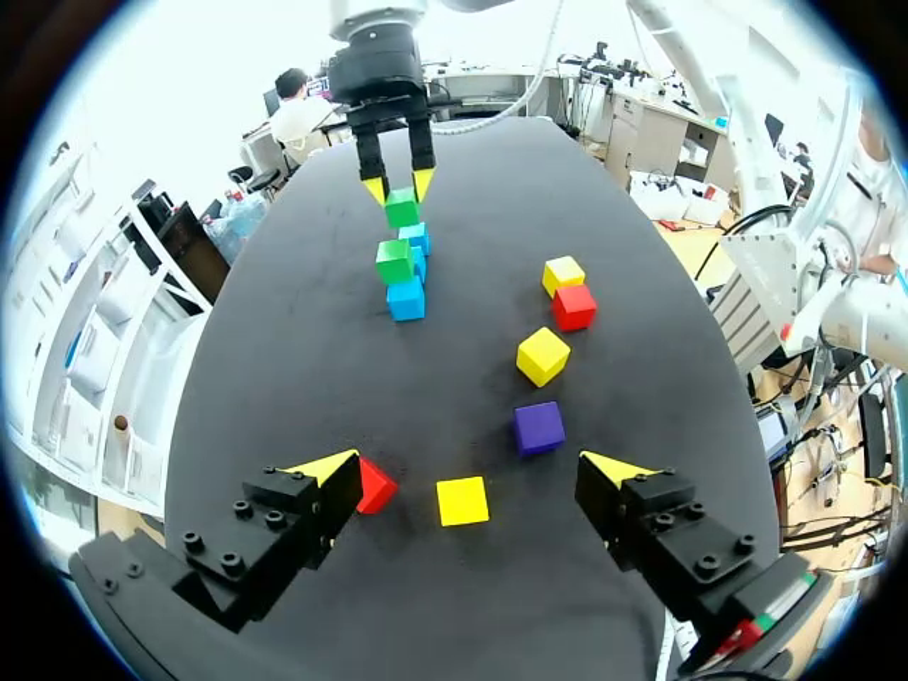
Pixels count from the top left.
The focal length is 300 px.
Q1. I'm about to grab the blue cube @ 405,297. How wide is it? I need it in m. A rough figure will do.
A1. 0.03 m

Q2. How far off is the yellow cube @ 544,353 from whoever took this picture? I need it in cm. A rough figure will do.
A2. 22 cm

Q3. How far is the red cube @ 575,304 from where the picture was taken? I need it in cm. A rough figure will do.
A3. 25 cm

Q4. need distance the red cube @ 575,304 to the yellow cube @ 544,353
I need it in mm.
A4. 60 mm

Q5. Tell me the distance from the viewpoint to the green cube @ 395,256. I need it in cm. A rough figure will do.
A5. 25 cm

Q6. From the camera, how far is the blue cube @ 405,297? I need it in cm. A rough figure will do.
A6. 26 cm

